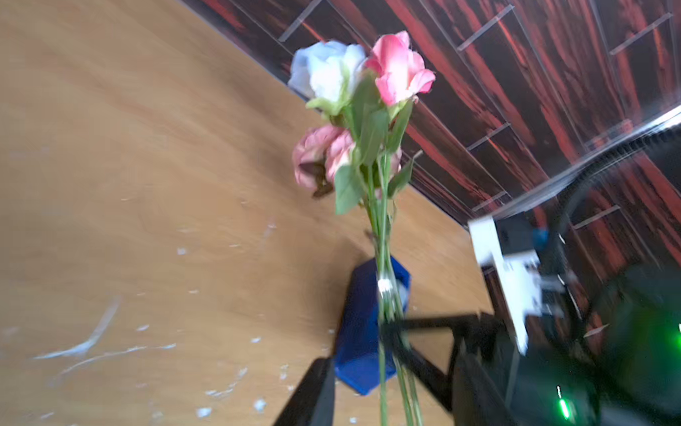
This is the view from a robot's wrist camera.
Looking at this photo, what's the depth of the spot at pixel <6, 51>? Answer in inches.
~12.5 in
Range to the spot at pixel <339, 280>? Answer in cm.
~48.4 cm
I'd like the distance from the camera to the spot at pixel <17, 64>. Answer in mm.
~319 mm
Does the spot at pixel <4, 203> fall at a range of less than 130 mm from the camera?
No
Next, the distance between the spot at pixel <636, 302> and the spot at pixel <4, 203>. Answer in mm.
~426 mm
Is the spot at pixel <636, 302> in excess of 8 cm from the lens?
Yes
